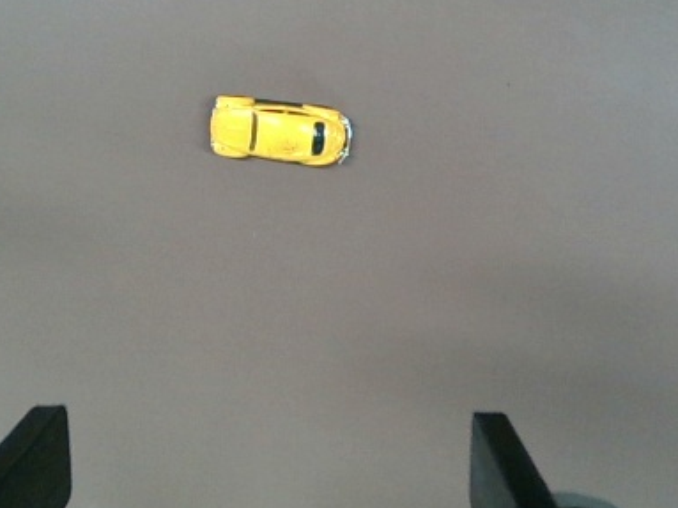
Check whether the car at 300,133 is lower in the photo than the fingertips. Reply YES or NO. NO.
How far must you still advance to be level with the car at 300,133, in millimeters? 361 mm or so.
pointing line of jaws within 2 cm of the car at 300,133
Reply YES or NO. NO
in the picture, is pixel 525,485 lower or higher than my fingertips Pixel 525,485 is lower in the picture.
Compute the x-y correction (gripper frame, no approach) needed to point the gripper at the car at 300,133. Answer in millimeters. It's 2 mm left and 50 mm up in the gripper's frame.
